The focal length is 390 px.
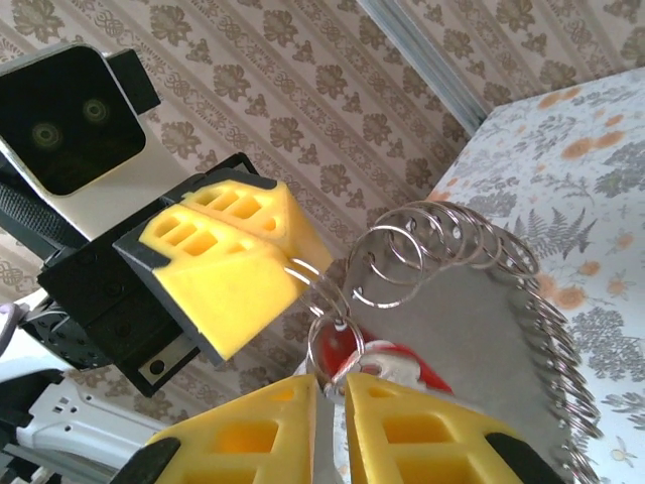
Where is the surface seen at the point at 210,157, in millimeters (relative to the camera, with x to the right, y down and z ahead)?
(-213, -155, 725)

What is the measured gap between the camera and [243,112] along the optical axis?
73.6 cm

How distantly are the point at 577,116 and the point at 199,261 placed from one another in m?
0.674

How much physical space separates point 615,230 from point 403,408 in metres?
0.463

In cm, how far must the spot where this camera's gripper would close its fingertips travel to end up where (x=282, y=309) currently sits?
2.6

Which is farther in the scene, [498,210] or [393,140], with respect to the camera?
[393,140]

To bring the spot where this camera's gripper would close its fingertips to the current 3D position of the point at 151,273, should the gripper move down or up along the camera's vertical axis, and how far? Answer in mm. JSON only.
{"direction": "up", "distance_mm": 26}

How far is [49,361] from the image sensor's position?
29.4 cm

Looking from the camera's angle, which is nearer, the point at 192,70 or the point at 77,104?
the point at 77,104

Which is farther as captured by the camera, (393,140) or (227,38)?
(393,140)

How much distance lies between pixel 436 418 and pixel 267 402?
0.031 m

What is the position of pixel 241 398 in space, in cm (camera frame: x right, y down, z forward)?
(-1.6, 3.1, 7.7)

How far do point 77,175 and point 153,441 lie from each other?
0.125 meters

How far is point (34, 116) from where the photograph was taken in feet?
0.440

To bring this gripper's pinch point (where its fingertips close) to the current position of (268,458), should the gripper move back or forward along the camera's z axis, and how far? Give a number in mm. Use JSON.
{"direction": "back", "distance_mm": 35}

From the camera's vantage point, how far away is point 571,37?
601mm

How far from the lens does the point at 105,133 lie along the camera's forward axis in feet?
0.498

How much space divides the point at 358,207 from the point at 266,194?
2.340 ft

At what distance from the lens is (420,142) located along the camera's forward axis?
868 millimetres

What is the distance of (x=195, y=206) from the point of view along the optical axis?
0.458ft

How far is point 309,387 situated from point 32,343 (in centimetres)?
28.7

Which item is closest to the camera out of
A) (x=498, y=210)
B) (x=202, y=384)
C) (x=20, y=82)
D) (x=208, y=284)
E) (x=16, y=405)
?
(x=208, y=284)

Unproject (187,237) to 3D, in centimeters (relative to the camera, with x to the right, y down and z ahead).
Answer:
(-4.3, -0.1, 12.4)

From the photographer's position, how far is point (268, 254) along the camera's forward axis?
4.01 inches

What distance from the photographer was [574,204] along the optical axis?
489mm

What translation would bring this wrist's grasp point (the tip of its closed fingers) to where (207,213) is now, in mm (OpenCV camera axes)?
(-41, -45, 38)

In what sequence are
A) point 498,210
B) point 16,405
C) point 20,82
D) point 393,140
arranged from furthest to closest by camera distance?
point 393,140 > point 498,210 > point 16,405 > point 20,82
